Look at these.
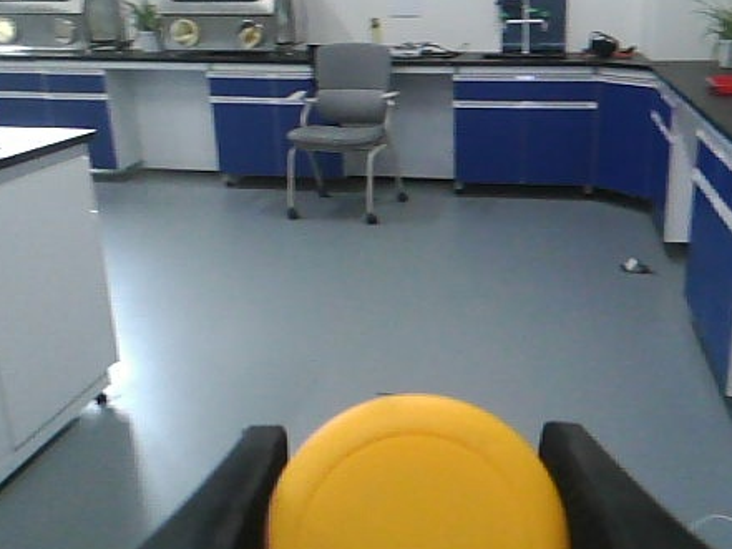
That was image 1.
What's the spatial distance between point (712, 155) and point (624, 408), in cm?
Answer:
84
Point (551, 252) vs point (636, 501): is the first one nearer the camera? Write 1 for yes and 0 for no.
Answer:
0
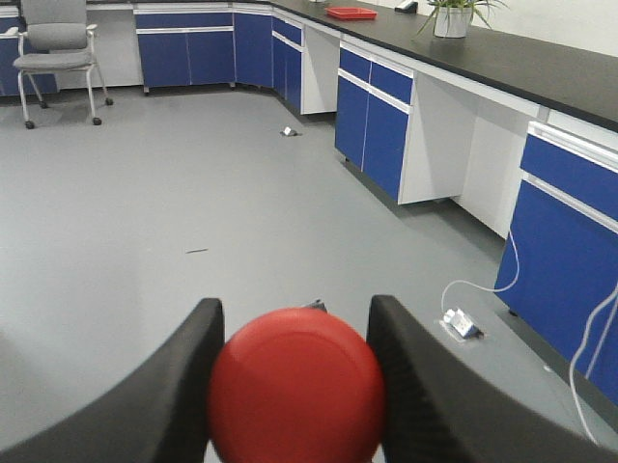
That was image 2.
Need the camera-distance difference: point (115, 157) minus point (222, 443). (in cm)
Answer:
281
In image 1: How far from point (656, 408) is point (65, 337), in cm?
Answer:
164
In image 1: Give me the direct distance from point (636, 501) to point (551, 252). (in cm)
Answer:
369
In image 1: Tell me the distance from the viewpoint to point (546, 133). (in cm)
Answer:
459
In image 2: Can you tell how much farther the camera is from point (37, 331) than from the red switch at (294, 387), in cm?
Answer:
146
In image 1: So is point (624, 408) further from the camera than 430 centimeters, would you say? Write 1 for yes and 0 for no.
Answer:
0
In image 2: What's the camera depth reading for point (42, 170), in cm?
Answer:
274
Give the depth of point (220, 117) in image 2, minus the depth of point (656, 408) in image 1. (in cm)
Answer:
135
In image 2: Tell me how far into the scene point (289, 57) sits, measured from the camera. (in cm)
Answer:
356
